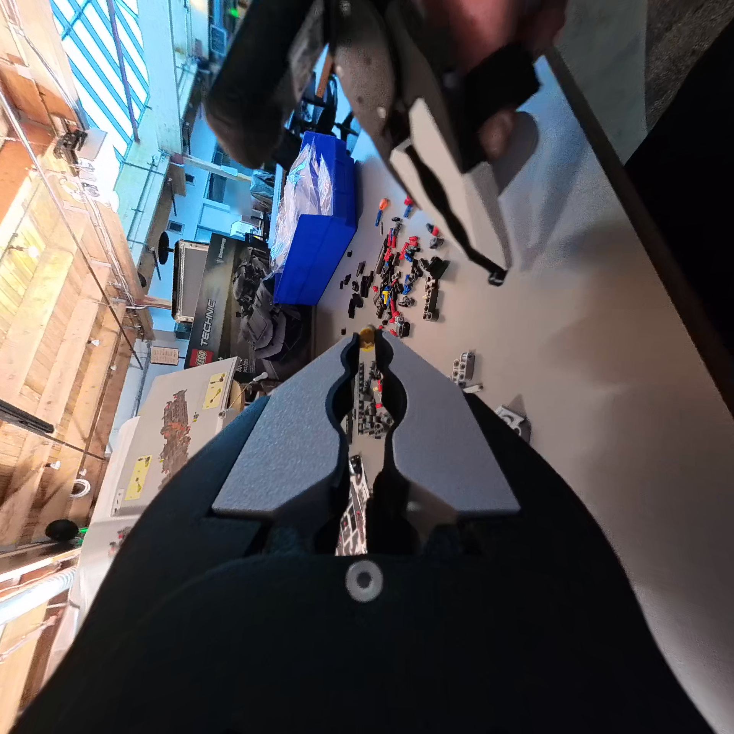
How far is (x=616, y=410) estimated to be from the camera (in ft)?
0.491

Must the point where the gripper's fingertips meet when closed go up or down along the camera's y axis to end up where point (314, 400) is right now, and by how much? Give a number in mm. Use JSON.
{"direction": "down", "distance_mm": 26}

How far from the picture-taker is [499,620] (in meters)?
0.045

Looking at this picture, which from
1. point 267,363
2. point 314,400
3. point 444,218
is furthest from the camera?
point 267,363

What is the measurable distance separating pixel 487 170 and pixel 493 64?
0.040 m

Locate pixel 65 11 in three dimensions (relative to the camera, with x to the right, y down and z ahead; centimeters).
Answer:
(-395.4, -467.2, 404.4)

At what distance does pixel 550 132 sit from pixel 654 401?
7.23 inches

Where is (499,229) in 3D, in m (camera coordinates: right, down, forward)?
(0.075, -0.078, 0.174)

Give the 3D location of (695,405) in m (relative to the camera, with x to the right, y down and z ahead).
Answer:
(0.133, 0.016, 0.125)

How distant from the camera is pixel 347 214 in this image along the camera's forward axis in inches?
21.20

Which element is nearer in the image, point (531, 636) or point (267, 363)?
point (531, 636)

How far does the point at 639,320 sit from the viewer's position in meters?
0.146

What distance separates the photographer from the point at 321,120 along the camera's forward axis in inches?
110.19

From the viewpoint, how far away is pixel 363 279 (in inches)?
18.28

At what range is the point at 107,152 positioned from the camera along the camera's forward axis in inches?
145.07

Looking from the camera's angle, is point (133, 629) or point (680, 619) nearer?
point (133, 629)

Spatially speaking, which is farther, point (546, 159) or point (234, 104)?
point (546, 159)

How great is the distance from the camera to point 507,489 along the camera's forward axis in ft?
0.220

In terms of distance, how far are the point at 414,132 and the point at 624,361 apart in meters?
0.159

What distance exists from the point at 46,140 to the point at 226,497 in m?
5.717

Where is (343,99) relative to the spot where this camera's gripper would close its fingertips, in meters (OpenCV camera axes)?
(-0.257, -2.954, 3.268)

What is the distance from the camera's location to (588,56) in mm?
581

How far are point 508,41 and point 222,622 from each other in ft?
0.718

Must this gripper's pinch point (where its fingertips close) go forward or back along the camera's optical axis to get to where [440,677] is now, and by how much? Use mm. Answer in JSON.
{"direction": "back", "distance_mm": 112}

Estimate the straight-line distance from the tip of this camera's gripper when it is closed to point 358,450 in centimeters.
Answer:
30.1

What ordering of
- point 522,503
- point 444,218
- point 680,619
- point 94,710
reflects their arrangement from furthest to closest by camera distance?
point 444,218 > point 680,619 > point 522,503 > point 94,710

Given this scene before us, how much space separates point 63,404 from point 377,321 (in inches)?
249.96
